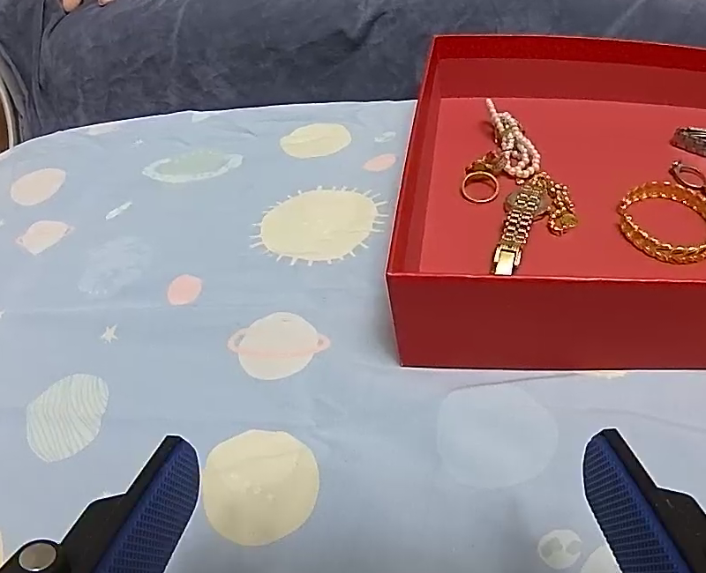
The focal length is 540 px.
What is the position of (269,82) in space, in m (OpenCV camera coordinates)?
(-0.141, -0.336, 0.852)

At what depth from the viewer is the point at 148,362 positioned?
23.3 cm

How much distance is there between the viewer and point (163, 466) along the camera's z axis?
0.305 ft

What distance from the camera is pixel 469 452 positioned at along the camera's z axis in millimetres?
180

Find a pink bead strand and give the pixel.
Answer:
(514, 138)

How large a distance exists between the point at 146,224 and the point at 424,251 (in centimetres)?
17.0

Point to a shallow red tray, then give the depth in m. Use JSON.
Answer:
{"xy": [656, 323], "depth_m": 0.171}

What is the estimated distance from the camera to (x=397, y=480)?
17.7 cm

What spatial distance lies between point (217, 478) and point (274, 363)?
5.5cm

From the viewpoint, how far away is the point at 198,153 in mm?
366

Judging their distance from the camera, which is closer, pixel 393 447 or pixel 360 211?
pixel 393 447

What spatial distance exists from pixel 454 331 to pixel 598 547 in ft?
0.298

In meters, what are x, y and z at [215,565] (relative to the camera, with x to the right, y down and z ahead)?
(-0.047, 0.093, 0.163)

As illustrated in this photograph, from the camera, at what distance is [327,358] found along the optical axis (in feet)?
0.722

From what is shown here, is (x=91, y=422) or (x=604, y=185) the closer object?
(x=91, y=422)

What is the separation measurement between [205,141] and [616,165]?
0.914ft

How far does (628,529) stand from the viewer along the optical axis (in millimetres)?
80

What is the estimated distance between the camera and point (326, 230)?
28.0 cm

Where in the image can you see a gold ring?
(476, 187)

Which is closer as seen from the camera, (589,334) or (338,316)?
(589,334)

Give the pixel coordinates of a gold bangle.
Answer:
[669, 233]

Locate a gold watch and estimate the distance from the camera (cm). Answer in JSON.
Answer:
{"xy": [519, 226], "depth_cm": 25.0}
